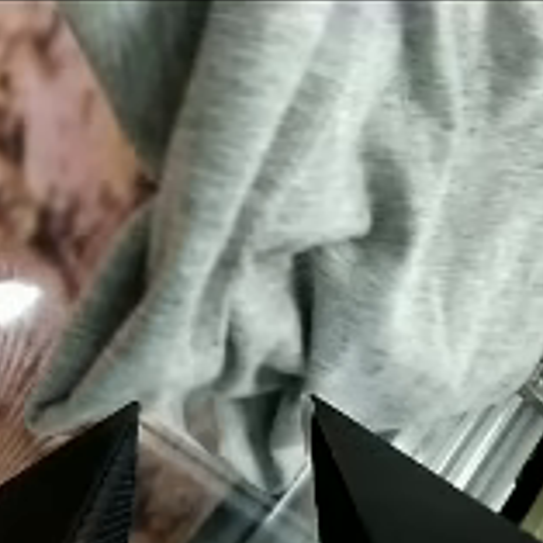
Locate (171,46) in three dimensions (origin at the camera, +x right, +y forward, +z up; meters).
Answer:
(-0.024, 0.201, 0.054)

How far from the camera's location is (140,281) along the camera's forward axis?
224 mm

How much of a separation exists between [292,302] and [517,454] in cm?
44.2

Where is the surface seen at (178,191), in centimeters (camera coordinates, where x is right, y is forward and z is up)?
(-2.4, 21.8, 2.1)

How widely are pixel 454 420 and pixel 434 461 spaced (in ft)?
0.10

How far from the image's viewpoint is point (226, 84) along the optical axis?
21.5 cm

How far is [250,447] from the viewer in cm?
31.3

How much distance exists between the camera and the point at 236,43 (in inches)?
8.38

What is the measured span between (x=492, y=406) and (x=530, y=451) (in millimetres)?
146

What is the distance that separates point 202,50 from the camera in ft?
0.69

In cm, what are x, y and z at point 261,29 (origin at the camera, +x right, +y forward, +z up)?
(-0.3, 21.7, 6.3)

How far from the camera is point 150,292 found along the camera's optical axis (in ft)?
0.74

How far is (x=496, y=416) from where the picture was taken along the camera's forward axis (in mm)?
543

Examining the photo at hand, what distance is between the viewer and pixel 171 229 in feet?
0.72

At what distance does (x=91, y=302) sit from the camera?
0.701ft
